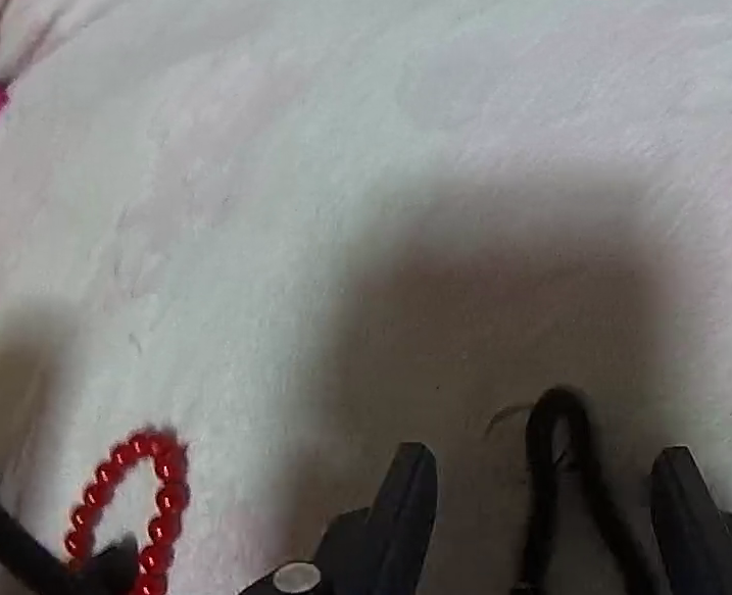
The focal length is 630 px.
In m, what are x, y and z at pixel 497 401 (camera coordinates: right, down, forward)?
(0.031, 0.025, 0.144)

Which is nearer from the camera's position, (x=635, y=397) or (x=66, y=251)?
(x=635, y=397)

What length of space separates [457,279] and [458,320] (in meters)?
0.013

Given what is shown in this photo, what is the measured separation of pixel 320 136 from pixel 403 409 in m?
0.112

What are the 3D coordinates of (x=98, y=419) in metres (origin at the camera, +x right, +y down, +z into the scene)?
(-0.099, 0.042, 0.210)

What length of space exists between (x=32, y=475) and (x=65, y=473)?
2.6 cm

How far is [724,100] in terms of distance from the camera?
155 mm

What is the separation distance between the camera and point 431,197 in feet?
0.602

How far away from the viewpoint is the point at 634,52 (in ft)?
0.584

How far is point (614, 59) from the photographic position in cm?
18.0

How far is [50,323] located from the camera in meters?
0.259

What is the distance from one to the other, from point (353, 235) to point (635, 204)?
0.273 ft

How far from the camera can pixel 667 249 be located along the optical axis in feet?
0.466

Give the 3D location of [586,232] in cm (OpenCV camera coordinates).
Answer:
(5.7, -1.7, 15.5)

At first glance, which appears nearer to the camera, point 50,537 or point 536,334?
point 536,334

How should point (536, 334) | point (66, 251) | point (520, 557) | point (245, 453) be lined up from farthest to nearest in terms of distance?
point (66, 251) → point (245, 453) → point (536, 334) → point (520, 557)

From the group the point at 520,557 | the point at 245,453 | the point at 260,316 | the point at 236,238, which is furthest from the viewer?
the point at 236,238

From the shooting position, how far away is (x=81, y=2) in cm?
53.5

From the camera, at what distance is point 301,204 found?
8.22 inches

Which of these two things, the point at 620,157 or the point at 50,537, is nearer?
the point at 620,157

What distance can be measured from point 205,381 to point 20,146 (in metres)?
0.320

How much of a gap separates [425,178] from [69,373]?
160 millimetres

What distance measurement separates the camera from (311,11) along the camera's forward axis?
0.279 metres
